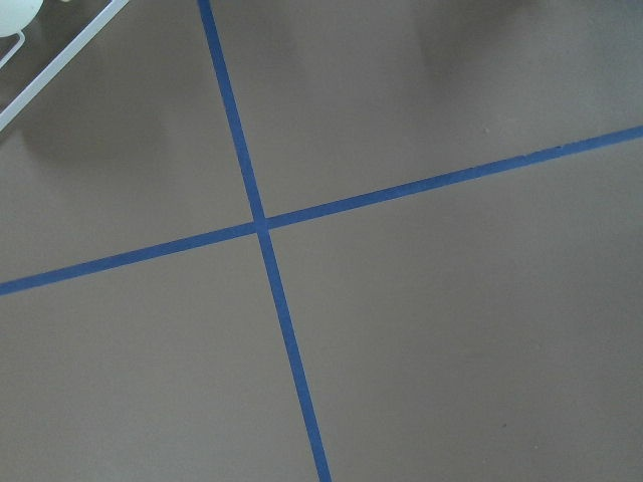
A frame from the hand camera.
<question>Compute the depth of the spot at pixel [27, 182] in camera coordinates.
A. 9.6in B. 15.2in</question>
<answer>B</answer>
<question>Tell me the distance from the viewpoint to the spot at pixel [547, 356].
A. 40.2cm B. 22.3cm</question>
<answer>A</answer>
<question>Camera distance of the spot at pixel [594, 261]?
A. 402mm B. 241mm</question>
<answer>A</answer>
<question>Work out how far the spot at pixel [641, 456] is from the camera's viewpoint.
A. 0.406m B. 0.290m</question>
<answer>A</answer>
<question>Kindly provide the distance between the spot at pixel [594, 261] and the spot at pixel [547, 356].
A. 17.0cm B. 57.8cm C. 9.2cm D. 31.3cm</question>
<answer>C</answer>
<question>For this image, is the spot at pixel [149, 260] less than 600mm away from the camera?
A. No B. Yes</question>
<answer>B</answer>
